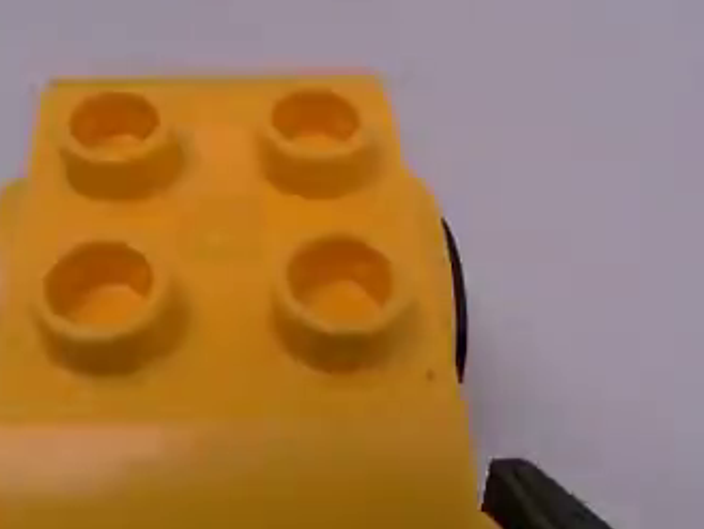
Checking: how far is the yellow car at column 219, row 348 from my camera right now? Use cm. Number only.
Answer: 5.8
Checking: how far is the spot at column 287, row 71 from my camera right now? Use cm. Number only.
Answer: 18.4
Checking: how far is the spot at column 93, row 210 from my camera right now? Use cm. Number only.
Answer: 6.5
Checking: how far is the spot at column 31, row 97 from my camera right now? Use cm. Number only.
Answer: 18.6
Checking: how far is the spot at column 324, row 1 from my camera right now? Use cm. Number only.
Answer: 19.7
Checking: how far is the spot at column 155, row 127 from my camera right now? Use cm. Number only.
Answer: 7.0
